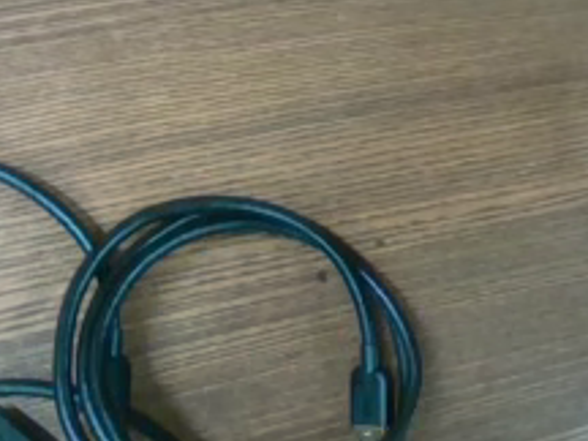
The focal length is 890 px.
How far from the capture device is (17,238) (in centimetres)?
31.0

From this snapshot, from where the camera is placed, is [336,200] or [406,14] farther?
[406,14]

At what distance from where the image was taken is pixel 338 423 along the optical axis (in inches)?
12.12

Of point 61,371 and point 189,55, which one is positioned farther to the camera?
point 189,55

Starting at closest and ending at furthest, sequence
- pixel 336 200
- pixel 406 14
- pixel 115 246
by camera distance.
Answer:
1. pixel 115 246
2. pixel 336 200
3. pixel 406 14

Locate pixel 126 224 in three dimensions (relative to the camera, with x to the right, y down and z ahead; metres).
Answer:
(-0.054, 0.002, 0.307)

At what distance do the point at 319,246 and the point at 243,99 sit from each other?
2.47 inches

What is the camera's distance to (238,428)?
303mm

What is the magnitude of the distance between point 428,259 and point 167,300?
0.095 metres

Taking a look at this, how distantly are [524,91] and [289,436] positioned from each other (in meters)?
0.166

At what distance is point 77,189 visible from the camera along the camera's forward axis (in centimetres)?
31.7

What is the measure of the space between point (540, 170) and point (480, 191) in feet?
0.092

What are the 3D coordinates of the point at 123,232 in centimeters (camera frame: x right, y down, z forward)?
(-5.5, 0.5, 30.6)

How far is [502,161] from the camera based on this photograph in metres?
0.343

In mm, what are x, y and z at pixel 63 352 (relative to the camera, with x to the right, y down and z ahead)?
(-70, 42, 288)

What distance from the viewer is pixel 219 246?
0.318 metres

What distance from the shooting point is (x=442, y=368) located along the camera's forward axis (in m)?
0.318

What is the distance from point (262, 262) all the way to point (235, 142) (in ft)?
0.149

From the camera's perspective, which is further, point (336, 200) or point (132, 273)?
point (336, 200)

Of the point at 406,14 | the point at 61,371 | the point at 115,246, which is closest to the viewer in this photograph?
the point at 61,371

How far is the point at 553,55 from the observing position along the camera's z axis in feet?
1.178

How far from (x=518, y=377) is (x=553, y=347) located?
19 millimetres

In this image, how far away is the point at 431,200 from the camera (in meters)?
0.335
